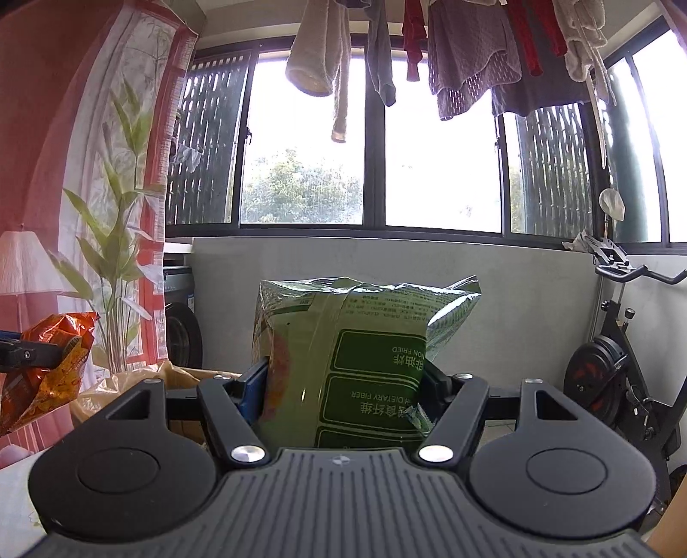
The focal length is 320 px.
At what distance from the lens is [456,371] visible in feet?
4.953

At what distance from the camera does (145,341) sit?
2.501ft

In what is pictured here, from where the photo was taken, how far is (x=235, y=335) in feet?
5.033

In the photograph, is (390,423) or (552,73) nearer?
(390,423)

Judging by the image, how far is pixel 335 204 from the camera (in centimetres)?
163.4

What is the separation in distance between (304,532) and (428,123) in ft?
6.110

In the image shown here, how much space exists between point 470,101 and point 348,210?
2.694 ft

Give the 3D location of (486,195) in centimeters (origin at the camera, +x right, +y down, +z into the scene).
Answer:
(78.9, -48.9, 159.4)

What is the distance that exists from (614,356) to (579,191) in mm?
1147

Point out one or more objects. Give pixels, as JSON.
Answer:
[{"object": "exercise bike", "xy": [618, 365]}]

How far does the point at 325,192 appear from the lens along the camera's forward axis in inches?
64.16

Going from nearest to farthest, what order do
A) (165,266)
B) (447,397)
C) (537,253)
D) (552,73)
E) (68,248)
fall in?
(447,397)
(68,248)
(552,73)
(165,266)
(537,253)

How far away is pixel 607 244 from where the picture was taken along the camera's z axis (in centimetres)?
116.1

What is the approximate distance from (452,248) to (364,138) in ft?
2.449

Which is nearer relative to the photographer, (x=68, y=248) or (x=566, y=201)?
(x=68, y=248)

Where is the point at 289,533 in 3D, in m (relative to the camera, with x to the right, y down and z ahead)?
(-0.008, 0.037, 0.037)

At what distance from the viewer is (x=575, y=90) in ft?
2.760

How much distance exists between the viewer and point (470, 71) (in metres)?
1.013
